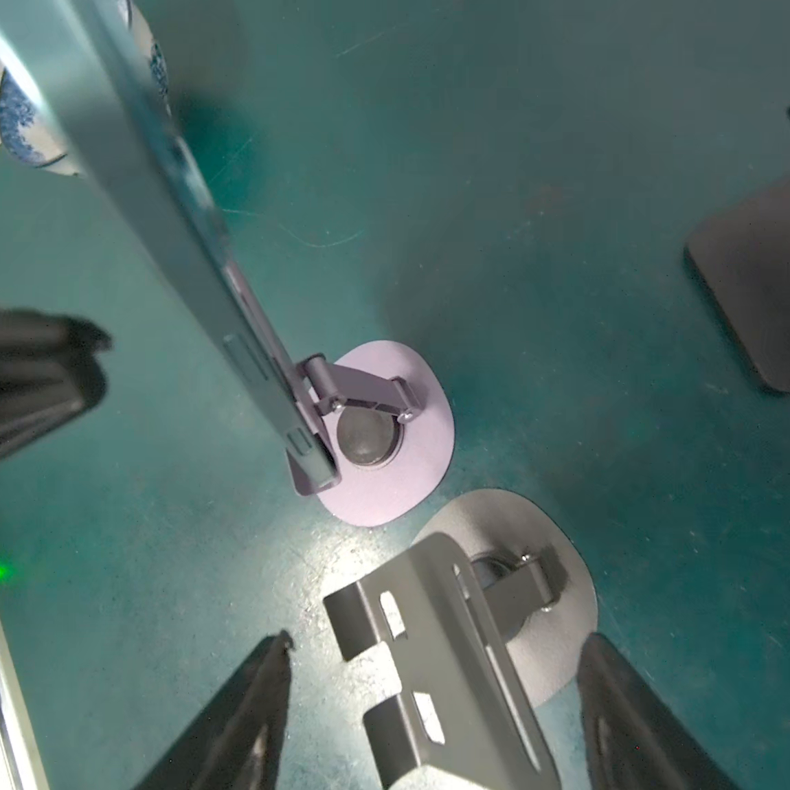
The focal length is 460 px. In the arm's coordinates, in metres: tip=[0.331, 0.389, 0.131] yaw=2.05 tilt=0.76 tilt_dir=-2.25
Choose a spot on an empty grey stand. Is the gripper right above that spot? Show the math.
Empty grey stand: at (435, 643)
Spot straight below the gripper: (451, 640)
Offset right in the picture ≈ -0.008 m
Offset up in the picture ≈ -0.004 m
Picture right, in the arm's axes = (cos(yaw), sin(yaw)) = (cos(2.05), sin(2.05)) = (-0.461, 0.887)
Picture up, in the arm's axes = (-sin(yaw), cos(yaw)) = (-0.887, -0.461)
Move = offset right × picture right + offset up × picture up = -0.008 × (-0.461, 0.887) + (-0.004) × (-0.887, -0.461) = (0.007, -0.005) m
New position = tip + move = (0.331, 0.389) + (0.007, -0.005) = (0.338, 0.384) m
Length of the move = √(0.007² + (-0.005)²) = 0.009 m
Lined up (within 0.02 m)? 0.009 < 0.02, so yes
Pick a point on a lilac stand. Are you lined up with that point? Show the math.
Lilac stand: at (376, 500)
Spot straight below the gripper: (451, 640)
Offset right in the picture ≈ -0.068 m
Offset up in the picture ≈ 0.032 m
Picture right, in the arm's axes = (cos(yaw), sin(yaw)) = (cos(2.05), sin(2.05)) = (-0.461, 0.887)
Picture up, in the arm's axes = (-sin(yaw), cos(yaw)) = (-0.887, -0.461)
Move = offset right × picture right + offset up × picture up = -0.068 × (-0.461, 0.887) + 0.032 × (-0.887, -0.461) = (0.003, -0.075) m
New position = tip + move = (0.331, 0.389) + (0.003, -0.075) = (0.334, 0.314) m
Length of the move = √(0.003² + (-0.075)²) = 0.075 m
Lined up (within 0.02 m)? 0.075 ≥ 0.02, so no
